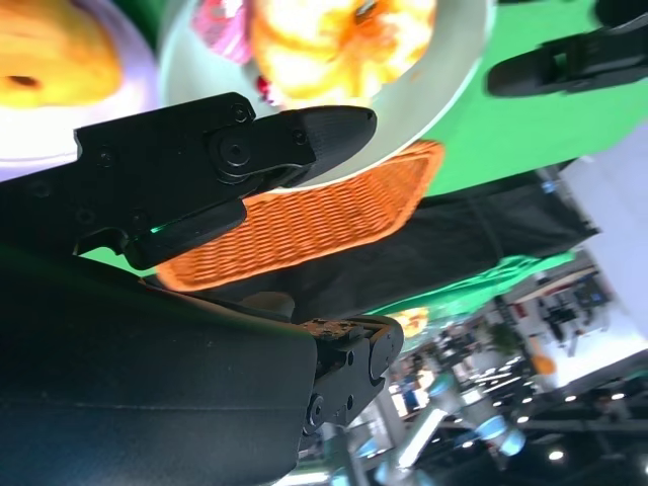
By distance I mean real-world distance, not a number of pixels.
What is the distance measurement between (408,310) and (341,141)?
92.0cm

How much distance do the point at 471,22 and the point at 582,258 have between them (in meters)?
3.308

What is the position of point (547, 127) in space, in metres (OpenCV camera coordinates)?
(0.334, -0.177, 0.598)

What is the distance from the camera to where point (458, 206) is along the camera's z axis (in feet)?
3.510

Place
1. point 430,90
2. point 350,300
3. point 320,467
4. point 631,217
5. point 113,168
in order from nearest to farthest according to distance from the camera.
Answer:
point 113,168
point 430,90
point 350,300
point 320,467
point 631,217

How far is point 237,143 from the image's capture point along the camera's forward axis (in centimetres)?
8.4

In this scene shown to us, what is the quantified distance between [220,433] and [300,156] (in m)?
0.062

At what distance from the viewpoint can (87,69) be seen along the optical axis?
0.214 m

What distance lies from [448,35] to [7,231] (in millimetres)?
291

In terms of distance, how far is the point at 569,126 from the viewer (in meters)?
0.623

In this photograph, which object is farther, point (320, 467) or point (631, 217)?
point (631, 217)

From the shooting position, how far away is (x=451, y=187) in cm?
67.8

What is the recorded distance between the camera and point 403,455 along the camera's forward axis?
150.8cm

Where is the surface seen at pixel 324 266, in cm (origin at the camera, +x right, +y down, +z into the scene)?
(-1.3, 5.9, 94.8)

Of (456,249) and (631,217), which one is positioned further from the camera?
(631,217)

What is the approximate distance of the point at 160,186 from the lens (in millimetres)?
74

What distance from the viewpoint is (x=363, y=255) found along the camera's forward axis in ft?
3.194

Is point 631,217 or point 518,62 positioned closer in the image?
point 518,62

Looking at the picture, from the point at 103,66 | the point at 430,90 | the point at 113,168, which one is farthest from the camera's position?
the point at 430,90

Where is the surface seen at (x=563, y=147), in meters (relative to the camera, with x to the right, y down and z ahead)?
(0.416, -0.169, 0.692)

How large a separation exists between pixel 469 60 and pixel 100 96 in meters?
0.243

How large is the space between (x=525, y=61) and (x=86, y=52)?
10.44 inches

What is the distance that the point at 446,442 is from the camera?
18.520ft
